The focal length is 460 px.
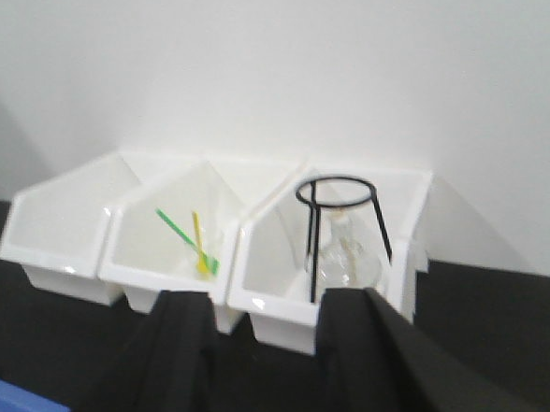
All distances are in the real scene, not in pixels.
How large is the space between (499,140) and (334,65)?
0.200 m

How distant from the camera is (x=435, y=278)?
560mm

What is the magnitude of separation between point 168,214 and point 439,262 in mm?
347

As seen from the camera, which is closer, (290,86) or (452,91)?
(452,91)

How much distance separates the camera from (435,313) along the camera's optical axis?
500mm

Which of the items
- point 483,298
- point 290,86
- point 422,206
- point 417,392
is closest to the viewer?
point 417,392

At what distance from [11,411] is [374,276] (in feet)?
1.173

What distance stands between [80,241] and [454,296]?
1.622 feet

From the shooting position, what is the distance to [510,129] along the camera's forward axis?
497 mm

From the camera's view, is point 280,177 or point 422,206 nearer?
point 422,206

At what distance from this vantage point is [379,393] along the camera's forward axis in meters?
0.078

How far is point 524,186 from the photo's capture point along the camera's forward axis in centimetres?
51.2

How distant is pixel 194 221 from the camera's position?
60.9cm

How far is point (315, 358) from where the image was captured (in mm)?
448

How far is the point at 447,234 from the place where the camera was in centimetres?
56.8

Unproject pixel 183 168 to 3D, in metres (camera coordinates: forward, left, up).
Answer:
(0.629, 0.124, 0.051)

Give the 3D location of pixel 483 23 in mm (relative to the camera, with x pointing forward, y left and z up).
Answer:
(469, -209, 184)
